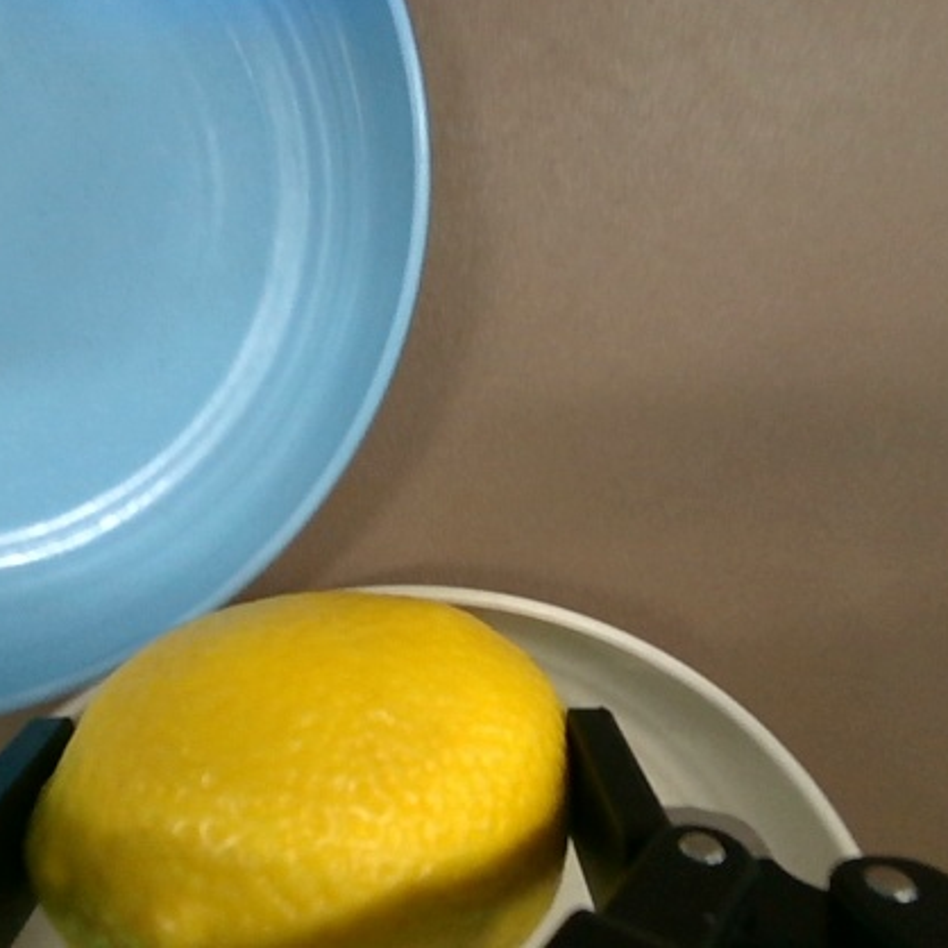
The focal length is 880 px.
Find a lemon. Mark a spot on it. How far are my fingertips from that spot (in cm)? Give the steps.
Where the fingertips would meet: at (322, 726), depth ≈ 16.4 cm
Lemon: at (316, 767), depth ≈ 11.2 cm
Ahead = object depth − fingertip depth = 11.2 − 16.4 = -5.2 cm
Right of the fingertips ≈ 0.3 cm
Down from the fingertips ≈ -1.4 cm
Distance = √(ahead² + right² + down²) = √((-5.2)² + 0.3² + (-1.4)²) = 5.4 cm
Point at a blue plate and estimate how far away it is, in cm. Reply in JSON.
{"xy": [159, 357], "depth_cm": 17.5}
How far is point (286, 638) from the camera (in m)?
0.130
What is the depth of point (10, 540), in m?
0.176
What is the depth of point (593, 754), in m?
0.131
